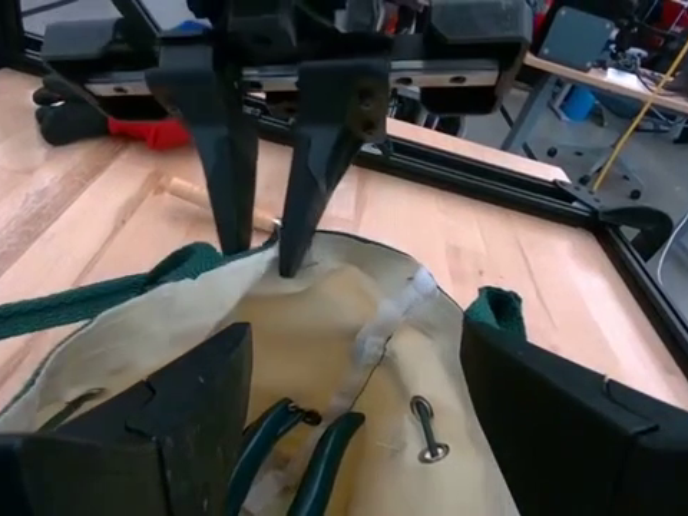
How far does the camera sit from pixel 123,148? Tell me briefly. Pixel 123,148 is at a depth of 17.3in.
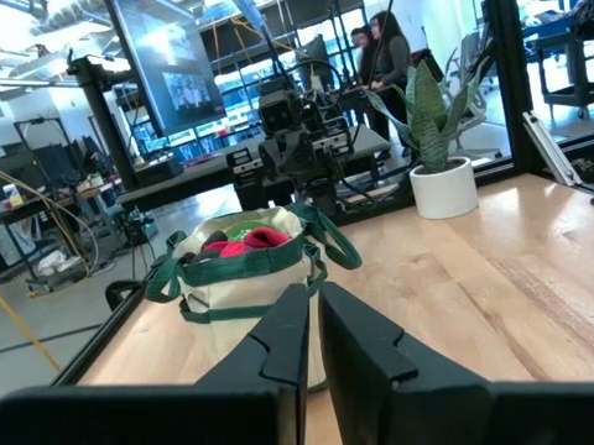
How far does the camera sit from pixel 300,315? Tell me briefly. Pixel 300,315 is at a depth of 3.3in.
